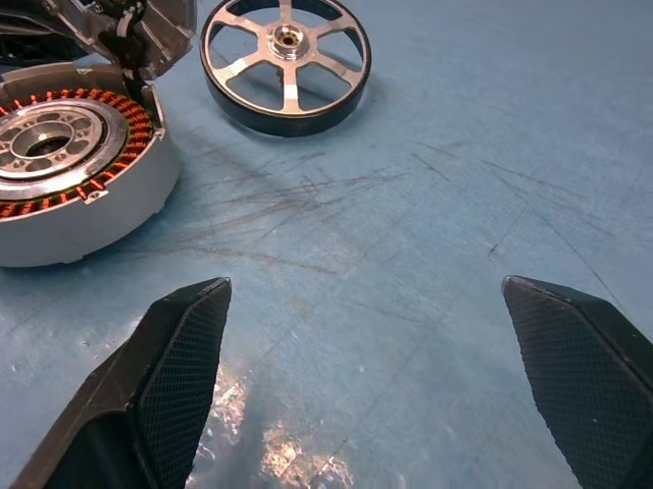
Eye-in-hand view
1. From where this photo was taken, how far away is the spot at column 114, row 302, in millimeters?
147
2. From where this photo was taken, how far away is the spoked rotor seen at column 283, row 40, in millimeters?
197
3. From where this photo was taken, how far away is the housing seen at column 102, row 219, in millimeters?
140
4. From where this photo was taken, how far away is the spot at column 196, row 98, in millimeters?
216
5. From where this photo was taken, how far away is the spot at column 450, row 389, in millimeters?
133
